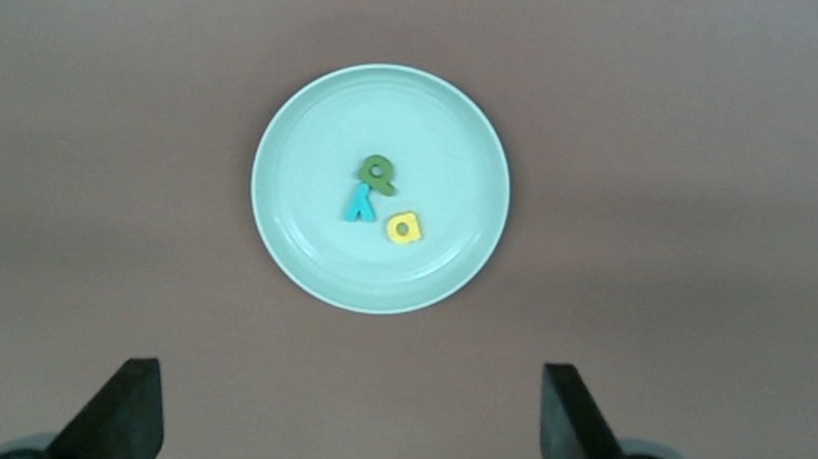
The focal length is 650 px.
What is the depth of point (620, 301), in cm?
53.6
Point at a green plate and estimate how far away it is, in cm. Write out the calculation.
Position in the image: (401, 114)
Edge pixels: (252, 189), (508, 189)
Apparent span = 508 - 252 = 256 px
Real span ~ 19.8 cm
Depth = focal length * real span / apparent span = 650 * 19.8 / 256 = 50.3 cm
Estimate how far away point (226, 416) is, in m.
0.563
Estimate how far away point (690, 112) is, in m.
0.507
